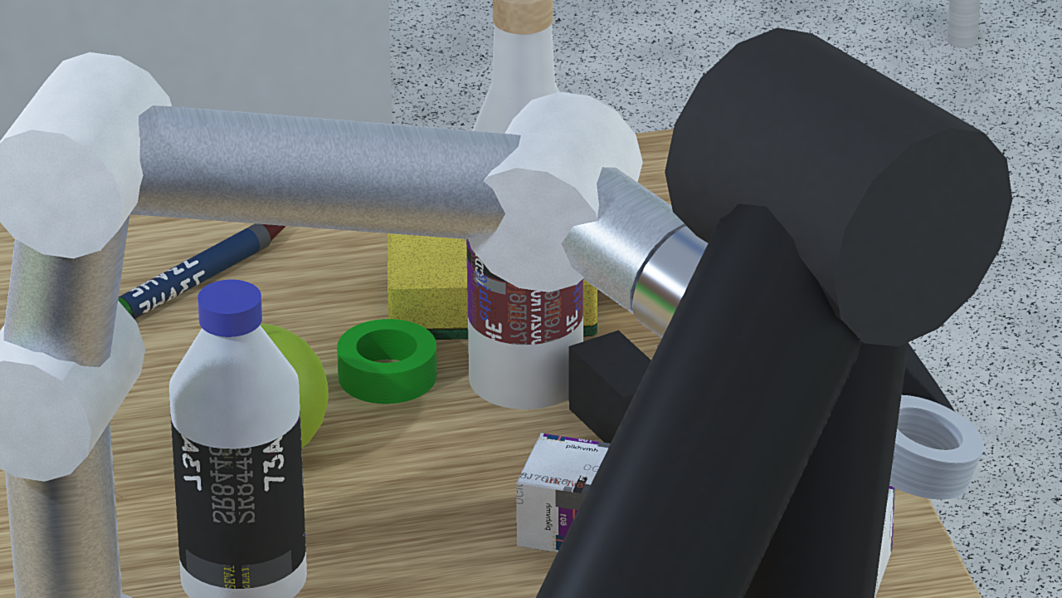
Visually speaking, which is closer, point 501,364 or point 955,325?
point 501,364

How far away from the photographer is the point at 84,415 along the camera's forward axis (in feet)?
6.511

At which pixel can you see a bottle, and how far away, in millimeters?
(237, 454), 2121 millimeters

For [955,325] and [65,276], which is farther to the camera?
[955,325]

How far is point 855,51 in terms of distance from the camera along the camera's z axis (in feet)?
13.116

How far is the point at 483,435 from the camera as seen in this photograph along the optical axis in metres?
2.299

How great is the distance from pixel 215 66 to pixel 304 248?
3.416 feet

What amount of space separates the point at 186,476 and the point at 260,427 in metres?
0.050

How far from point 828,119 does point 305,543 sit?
0.626 m

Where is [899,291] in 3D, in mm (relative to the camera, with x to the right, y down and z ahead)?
(135, -3, 1643)

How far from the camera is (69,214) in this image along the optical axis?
1928 millimetres

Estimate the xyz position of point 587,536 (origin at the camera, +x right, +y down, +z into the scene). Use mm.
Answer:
(20, 85, 1611)

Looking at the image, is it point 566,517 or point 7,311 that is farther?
point 566,517

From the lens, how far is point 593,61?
3986mm

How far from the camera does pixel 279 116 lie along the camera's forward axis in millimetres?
1969

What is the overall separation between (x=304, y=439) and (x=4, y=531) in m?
0.157

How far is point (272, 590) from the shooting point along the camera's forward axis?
2.170 m

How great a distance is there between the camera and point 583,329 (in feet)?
7.785
